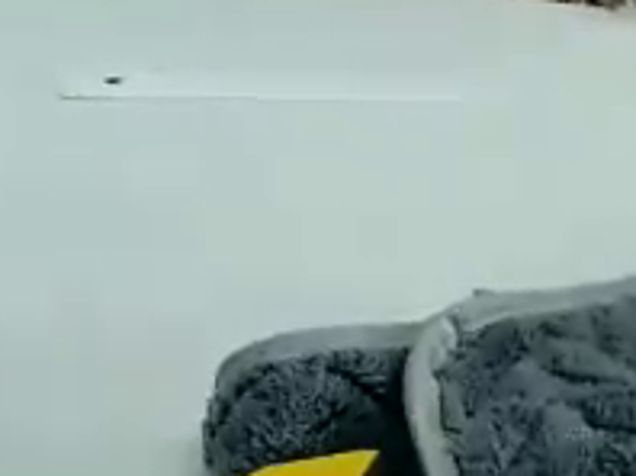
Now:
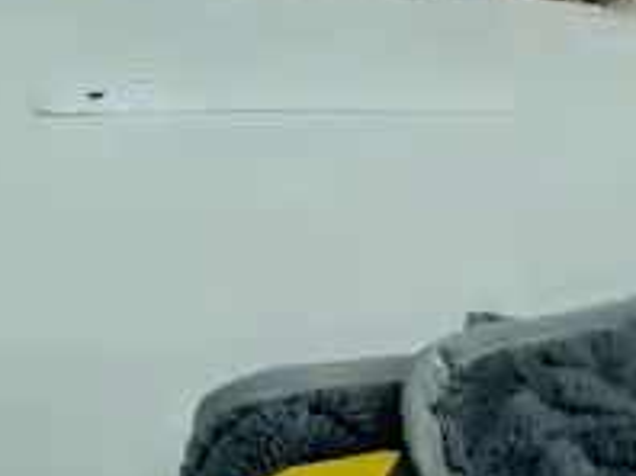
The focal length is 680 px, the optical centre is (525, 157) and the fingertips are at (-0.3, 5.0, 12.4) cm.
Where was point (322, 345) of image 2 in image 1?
[335, 312]
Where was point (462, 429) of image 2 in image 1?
[464, 392]
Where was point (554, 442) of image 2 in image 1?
[553, 406]
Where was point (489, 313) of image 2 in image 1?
[490, 289]
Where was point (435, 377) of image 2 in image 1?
[443, 343]
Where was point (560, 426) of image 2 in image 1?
[559, 391]
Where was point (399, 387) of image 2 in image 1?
[407, 352]
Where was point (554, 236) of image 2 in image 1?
[554, 222]
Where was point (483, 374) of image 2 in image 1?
[489, 341]
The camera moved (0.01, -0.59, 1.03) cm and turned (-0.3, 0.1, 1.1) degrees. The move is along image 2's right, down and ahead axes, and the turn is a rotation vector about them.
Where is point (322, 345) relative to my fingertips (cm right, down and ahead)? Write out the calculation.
Same point in image 1: (335, 312)
Lens distortion: too large to triangulate
Estimated depth ~ 17.3 cm
Right of the camera ~ -5.5 cm
Down from the camera ~ 5.1 cm
From the fingertips = (right, down, depth) - fingertips = (-5.5, 5.1, 17.3) - (-0.3, 5.0, 12.4) = (-5.2, 0.1, 4.9) cm
If I closed now, would that point be between the fingertips? no
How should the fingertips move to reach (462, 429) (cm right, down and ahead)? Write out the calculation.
Same point in image 1: (464, 392)
Lens distortion: too large to triangulate
Estimated depth ~ 12.9 cm
Right of the camera ~ -1.3 cm
Down from the camera ~ 5.5 cm
From the fingertips = (right, down, depth) - fingertips = (-1.3, 5.5, 12.9) - (-0.3, 5.0, 12.4) = (-1.0, 0.5, 0.5) cm
If I closed now, would that point be between the fingertips? yes
